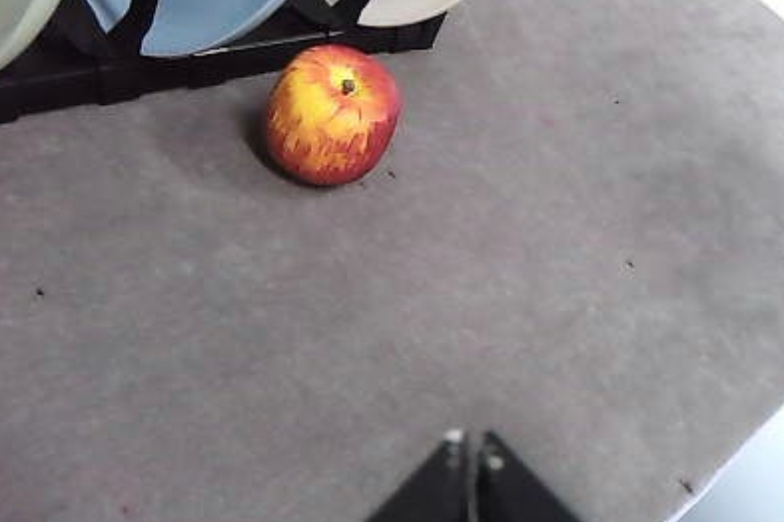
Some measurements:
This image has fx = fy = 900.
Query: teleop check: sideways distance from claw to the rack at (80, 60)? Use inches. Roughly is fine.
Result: left 8in
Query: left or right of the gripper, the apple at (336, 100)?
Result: left
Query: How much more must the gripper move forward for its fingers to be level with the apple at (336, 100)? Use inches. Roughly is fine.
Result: ~14in
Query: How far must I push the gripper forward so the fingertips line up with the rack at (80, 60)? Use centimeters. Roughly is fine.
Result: ~37cm
